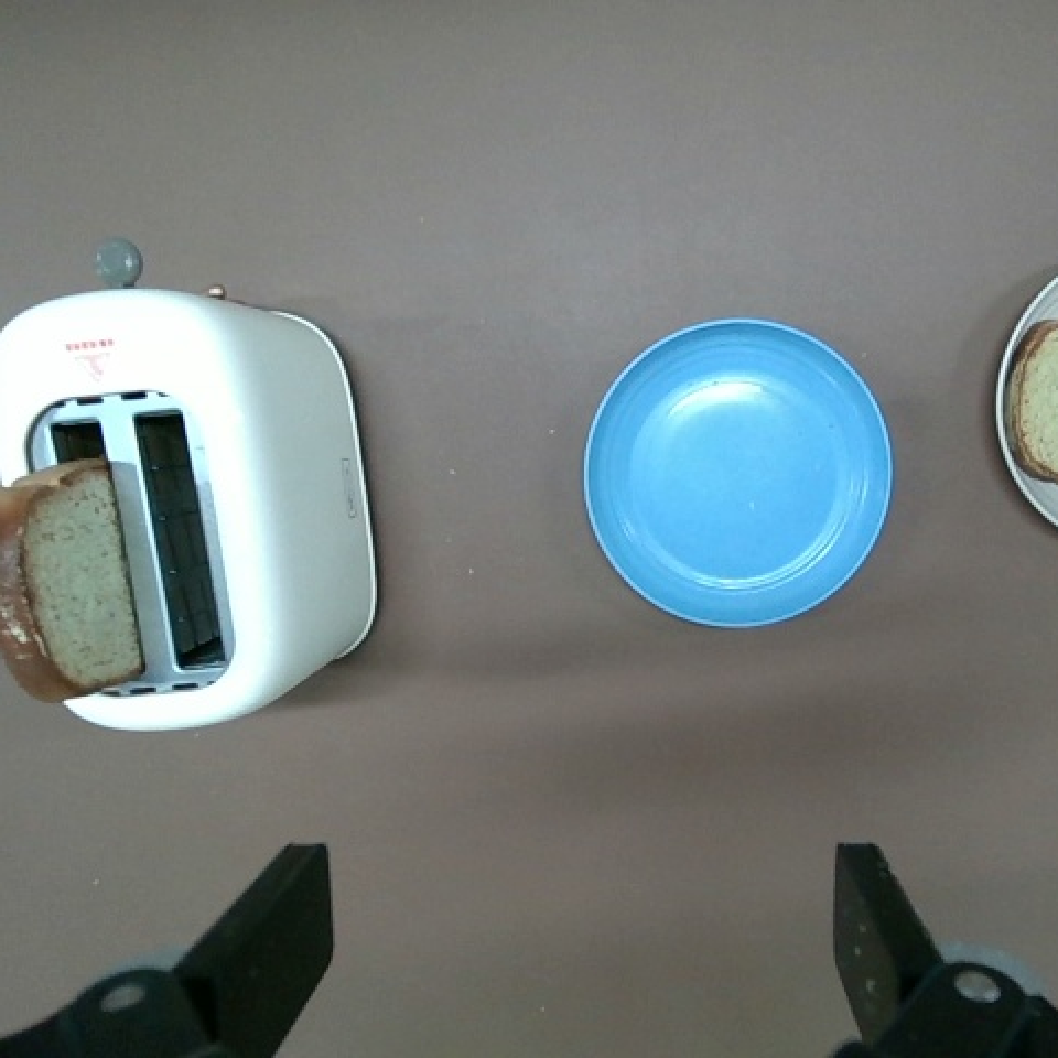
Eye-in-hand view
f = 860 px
the blue plate width across = 20 centimeters
the slice located at (51, 563) or the blue plate nearer camera = the slice
the blue plate located at (737, 457) ↔ the slice located at (51, 563) distance = 38 centimeters
